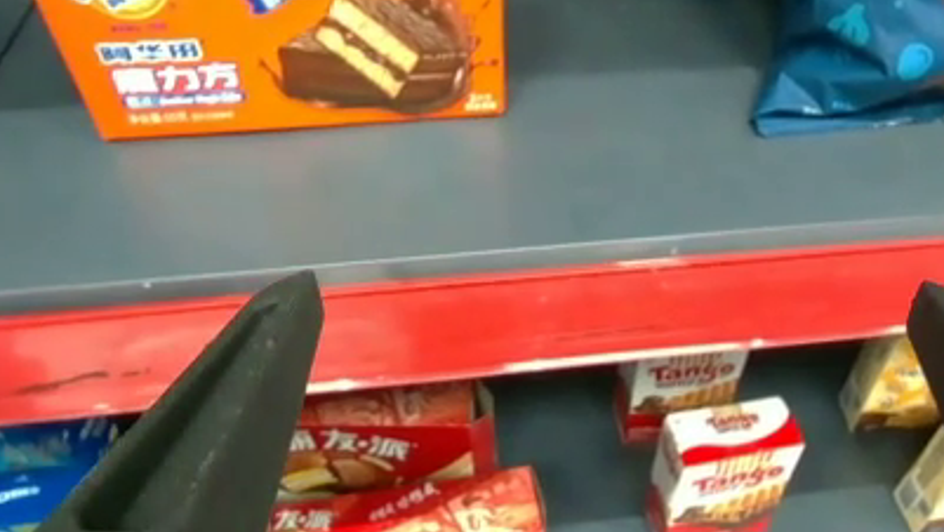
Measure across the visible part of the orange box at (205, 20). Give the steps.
True size ≈ 18.3 cm
Endpoints: (45, 20), (502, 20)
Size in pixels = 502 − 45 = 457 px
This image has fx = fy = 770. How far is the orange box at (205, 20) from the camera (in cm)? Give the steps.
Distance = focal length × true size / size in pixels = 770 × 18.3 / 457 = 30.8 cm
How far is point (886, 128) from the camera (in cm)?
36.8
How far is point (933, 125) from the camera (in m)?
0.369
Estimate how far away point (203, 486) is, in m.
0.081
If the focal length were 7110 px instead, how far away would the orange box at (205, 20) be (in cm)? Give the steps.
Distance = focal length × true size / size in pixels = 7110 × 18.3 / 457 = 284.7 cm
